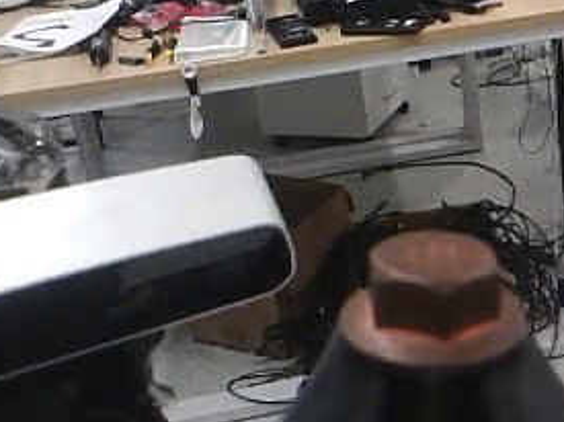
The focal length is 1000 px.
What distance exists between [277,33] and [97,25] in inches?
16.32

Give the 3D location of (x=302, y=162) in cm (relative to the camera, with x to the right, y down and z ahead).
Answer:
(6.3, -15.0, 315.2)

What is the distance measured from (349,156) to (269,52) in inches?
54.30

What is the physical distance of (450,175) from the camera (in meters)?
2.92

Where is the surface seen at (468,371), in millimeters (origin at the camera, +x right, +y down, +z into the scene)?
(19, 16, 101)

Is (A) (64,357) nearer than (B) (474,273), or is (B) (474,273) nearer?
(B) (474,273)

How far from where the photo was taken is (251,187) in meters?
0.20

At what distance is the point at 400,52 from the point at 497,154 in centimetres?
131.3

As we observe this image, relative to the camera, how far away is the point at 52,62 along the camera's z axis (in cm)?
196.1

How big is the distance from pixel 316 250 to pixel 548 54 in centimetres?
154.9

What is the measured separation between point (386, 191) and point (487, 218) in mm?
682

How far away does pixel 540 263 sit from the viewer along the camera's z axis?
2158 millimetres

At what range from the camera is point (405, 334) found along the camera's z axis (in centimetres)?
10.5

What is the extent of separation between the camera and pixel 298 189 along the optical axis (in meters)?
2.44

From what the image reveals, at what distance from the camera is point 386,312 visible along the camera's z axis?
10.6 centimetres

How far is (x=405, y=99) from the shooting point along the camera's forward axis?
3.51 metres

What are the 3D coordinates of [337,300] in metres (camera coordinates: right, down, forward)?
(0.119, 0.190, 2.165)

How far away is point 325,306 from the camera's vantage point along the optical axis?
2.19 metres
